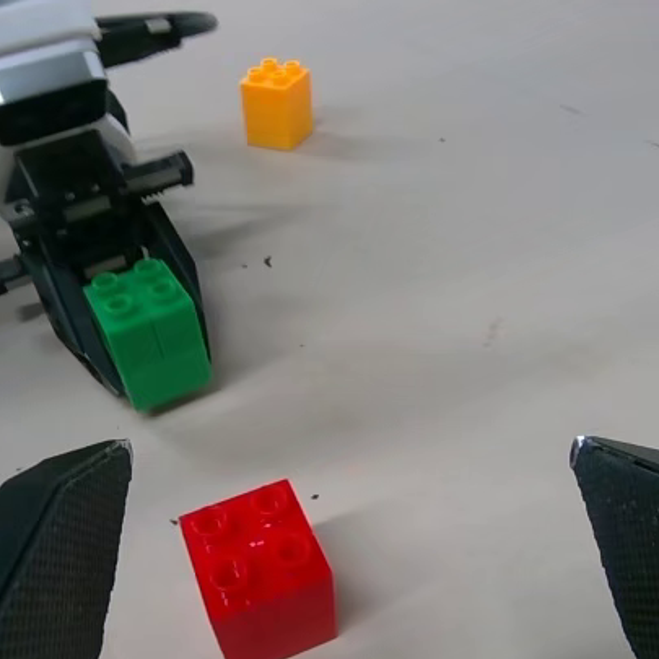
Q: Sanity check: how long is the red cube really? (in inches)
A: About 1.7 inches, I think.
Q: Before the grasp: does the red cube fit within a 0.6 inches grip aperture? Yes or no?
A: No
